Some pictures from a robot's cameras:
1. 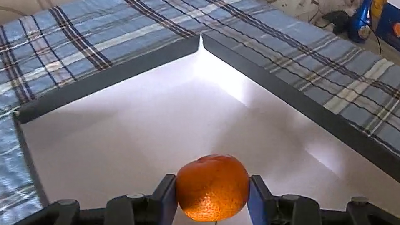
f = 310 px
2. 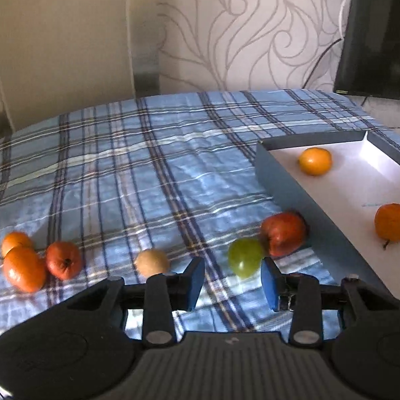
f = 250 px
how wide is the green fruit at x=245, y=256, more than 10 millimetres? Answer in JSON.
{"answer": true}
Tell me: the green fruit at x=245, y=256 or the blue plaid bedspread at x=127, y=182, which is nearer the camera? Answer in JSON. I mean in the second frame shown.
{"answer": "green fruit"}
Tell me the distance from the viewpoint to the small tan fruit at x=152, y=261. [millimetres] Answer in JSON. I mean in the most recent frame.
{"answer_mm": 165}
